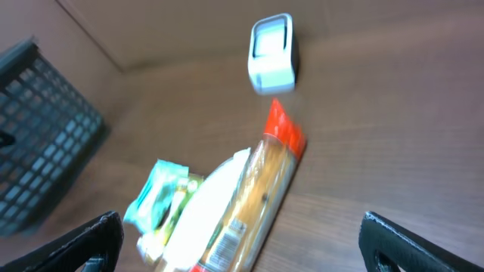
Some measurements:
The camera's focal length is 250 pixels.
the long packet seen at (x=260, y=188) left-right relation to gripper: right
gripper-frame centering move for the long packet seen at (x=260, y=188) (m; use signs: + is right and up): 0.026, -0.125
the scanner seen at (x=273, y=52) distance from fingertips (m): 0.427
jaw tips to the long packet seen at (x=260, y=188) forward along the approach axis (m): 0.190
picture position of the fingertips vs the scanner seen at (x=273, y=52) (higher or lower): lower
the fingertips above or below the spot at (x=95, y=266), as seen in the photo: above
